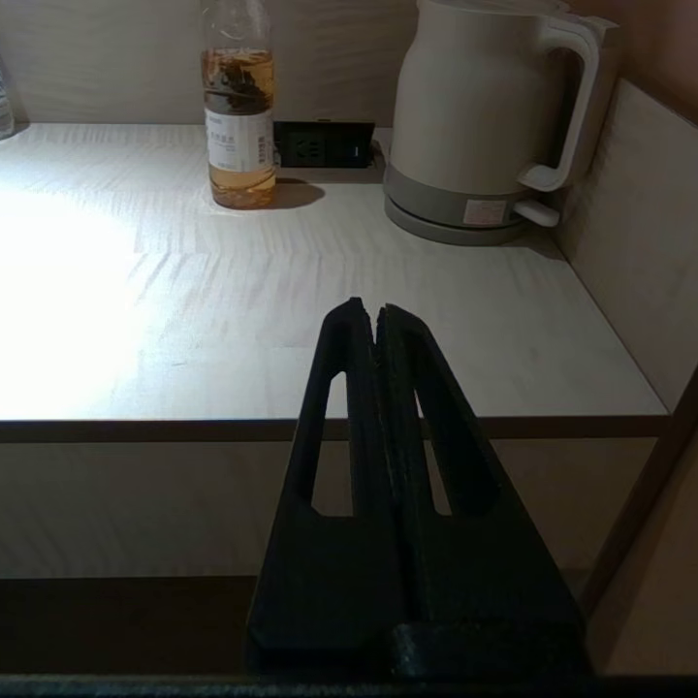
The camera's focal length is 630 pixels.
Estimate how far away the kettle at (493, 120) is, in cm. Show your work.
Physical size ≈ 16.8 cm
Edge pixels: (395, 105), (597, 136)
Size in pixels = √((597 - 395)² + (136 - 105)²) = 204 px
Depth = focal length × physical size / size in pixels = 630 × 16.8 / 204 = 51.9 cm
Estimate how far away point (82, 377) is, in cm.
40.4
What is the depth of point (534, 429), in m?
0.407
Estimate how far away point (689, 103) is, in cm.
40.3
